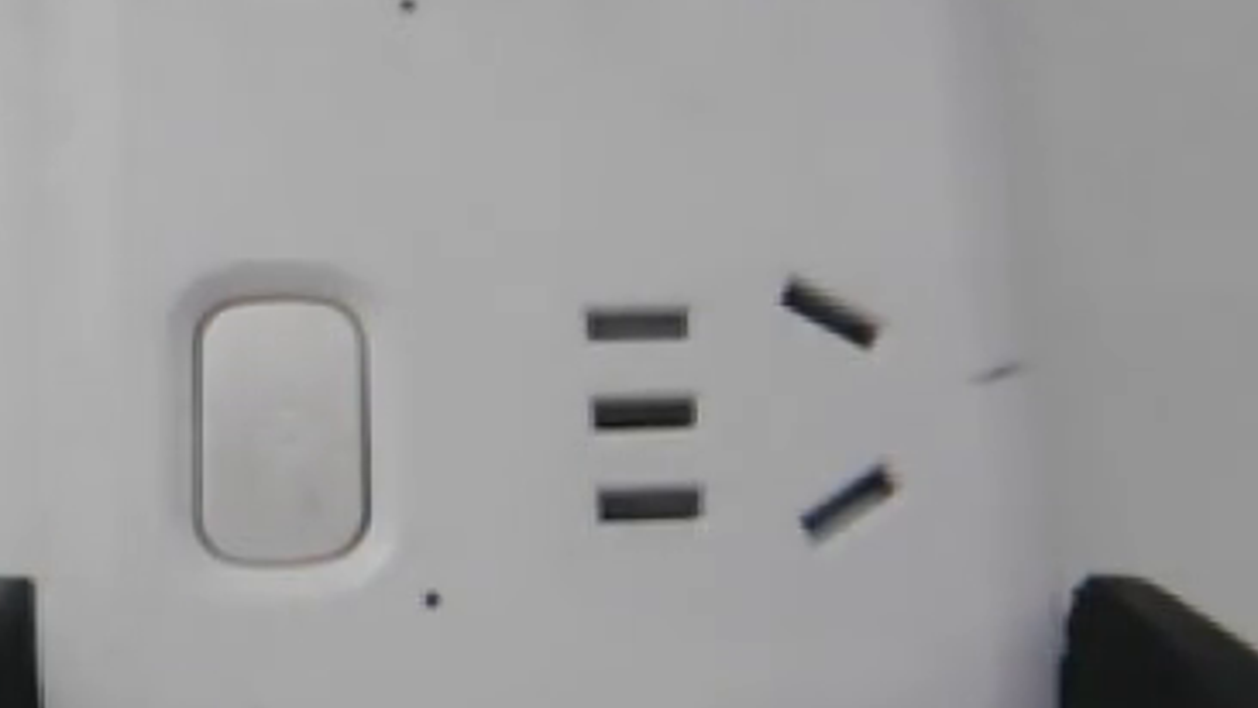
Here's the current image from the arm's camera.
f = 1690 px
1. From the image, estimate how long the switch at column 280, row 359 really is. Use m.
0.018
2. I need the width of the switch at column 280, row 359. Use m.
0.011
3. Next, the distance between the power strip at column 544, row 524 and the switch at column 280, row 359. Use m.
0.021
